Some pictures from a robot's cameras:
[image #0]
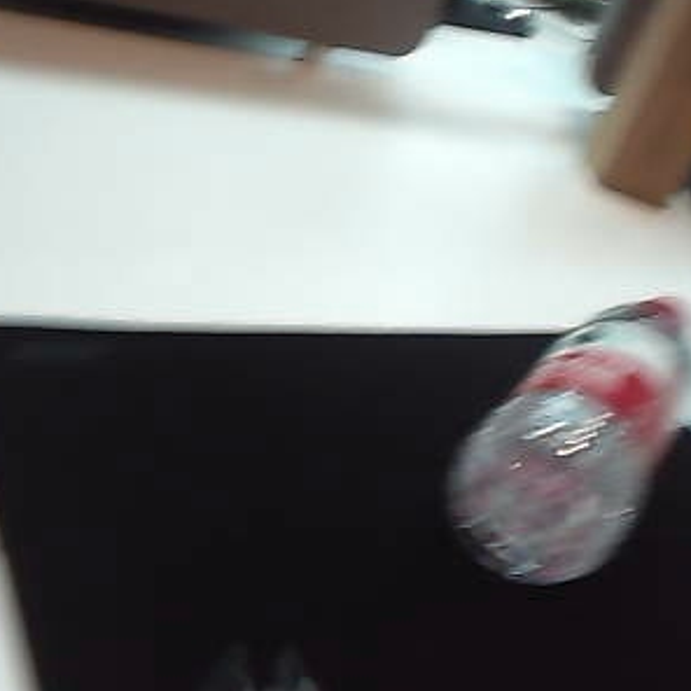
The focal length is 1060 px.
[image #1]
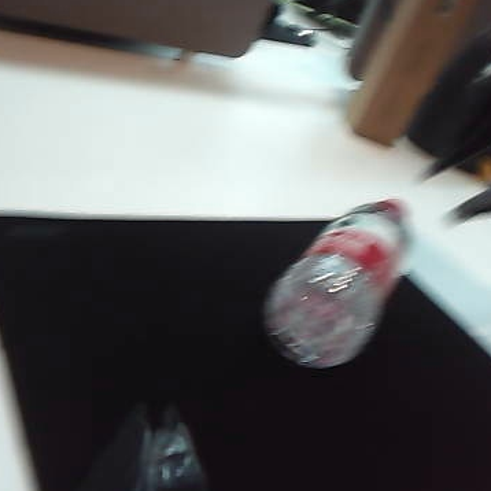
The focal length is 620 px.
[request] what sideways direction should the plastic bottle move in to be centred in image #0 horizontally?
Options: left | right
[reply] left
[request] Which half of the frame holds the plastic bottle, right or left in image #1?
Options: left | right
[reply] right
